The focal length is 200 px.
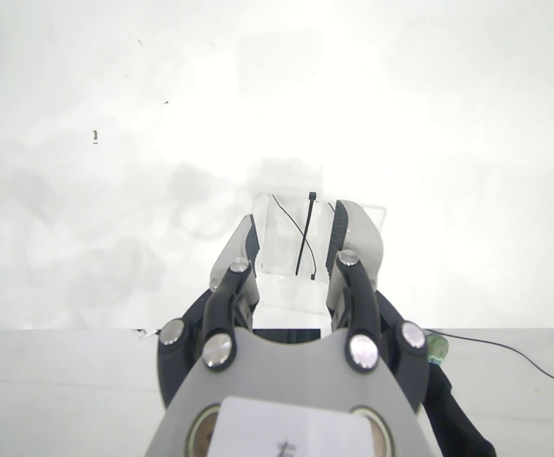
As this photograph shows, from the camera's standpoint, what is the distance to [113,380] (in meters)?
1.20

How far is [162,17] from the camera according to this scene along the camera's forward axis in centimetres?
15.1

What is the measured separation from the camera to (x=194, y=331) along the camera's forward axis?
70 mm

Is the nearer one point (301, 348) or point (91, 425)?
point (301, 348)

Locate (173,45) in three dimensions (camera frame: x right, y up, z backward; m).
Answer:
(-0.097, 0.136, -0.156)

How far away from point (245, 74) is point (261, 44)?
24 millimetres

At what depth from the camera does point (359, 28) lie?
0.14 meters

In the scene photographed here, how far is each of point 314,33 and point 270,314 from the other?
261mm

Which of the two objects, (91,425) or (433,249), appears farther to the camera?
(91,425)

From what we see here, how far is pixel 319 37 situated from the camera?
14.7cm

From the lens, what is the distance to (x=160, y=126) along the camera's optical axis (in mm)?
172

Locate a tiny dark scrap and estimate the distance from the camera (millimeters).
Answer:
(95,136), 179 millimeters

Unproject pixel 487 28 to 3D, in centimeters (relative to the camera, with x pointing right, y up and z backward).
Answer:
(14.0, 13.4, -13.8)

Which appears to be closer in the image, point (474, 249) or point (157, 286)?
point (474, 249)

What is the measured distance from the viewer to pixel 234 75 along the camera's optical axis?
0.16 m

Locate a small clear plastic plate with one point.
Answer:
(285, 255)

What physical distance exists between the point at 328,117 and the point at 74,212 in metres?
0.27

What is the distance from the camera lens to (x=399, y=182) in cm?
16.9

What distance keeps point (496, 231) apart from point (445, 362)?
1.29m
